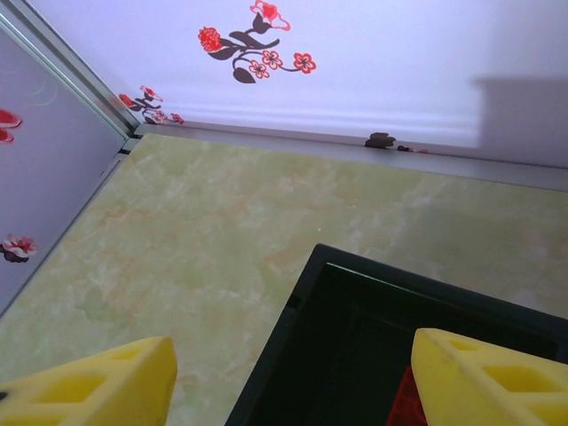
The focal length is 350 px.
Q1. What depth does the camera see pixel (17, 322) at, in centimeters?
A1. Roughly 36.7 cm from the viewpoint.

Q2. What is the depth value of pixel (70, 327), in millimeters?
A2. About 334 mm.

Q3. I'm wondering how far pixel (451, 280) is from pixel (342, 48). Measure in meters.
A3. The distance is about 0.183 m.

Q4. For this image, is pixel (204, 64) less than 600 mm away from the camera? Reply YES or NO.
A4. YES

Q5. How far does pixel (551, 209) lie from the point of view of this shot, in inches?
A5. About 9.0 in from the camera.

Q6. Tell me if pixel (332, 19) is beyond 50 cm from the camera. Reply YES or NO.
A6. NO

